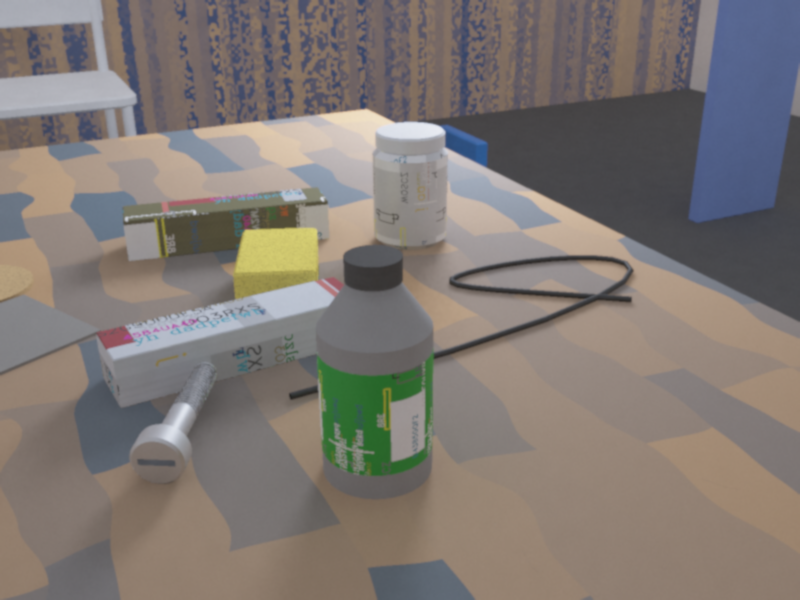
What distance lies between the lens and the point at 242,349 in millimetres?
575

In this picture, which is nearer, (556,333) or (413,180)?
(556,333)

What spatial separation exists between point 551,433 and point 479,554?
0.380 ft

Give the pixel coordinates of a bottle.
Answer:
(375, 380)

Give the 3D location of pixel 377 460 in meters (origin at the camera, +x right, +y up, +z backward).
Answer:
(-0.012, -0.083, -0.451)

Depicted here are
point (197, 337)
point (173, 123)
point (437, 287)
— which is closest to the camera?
point (197, 337)

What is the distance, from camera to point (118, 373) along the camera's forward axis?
53.6 cm

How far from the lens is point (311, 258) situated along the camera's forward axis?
67.1 cm

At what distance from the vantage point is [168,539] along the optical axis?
0.434 m

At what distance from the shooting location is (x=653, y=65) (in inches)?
172.18

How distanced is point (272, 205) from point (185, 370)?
261 mm

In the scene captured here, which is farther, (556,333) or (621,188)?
(621,188)

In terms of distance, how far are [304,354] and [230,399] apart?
0.068 metres

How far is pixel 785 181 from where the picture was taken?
3.067 metres

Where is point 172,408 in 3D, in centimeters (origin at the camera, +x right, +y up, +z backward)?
(-13.1, -6.3, -50.4)

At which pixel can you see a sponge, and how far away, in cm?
(275, 260), 66.8 cm

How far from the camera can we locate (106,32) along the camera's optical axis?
10.614 feet

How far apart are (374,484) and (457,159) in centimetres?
65.5

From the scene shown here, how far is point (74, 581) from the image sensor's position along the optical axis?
408mm
